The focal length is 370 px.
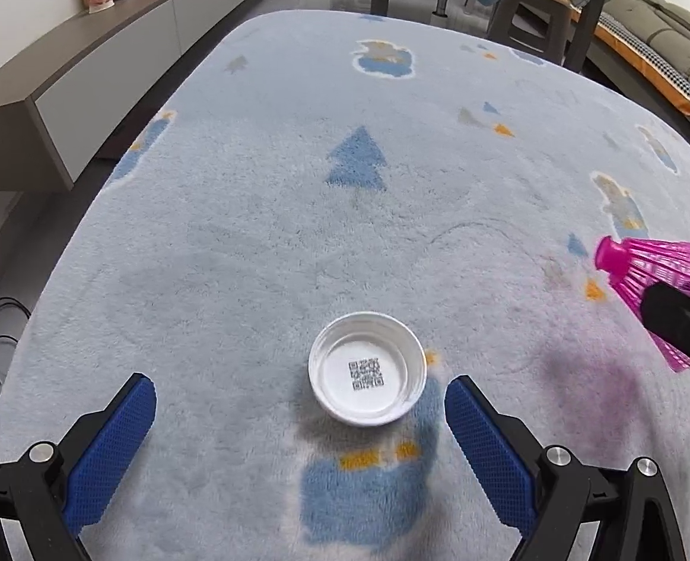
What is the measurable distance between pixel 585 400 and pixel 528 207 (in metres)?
0.11

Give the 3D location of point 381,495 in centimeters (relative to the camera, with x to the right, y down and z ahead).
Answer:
(1.4, 7.2, 10.7)

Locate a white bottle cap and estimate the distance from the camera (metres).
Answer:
(366, 376), 0.125 metres

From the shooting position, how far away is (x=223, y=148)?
189mm

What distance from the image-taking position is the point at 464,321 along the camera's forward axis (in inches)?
5.79

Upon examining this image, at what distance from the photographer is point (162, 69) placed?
713mm

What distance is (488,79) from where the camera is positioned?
28.4 cm

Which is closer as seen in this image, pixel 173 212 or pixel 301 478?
pixel 301 478

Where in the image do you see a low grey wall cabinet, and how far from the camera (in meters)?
(111, 75), 0.521 meters

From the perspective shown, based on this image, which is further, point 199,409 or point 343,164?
point 343,164

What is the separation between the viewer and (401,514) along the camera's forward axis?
104 mm

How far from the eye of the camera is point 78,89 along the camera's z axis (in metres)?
0.44

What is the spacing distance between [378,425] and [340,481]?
24 mm

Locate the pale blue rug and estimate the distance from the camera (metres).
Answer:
[361, 211], 0.172 metres

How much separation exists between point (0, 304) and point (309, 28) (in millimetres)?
830

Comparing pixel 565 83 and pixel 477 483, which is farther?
pixel 565 83

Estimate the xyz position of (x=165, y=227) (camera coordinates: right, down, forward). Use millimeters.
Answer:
(-84, -25, 155)

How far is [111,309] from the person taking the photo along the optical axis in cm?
12.9

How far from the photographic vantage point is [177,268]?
144mm

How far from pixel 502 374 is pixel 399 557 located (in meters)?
0.08
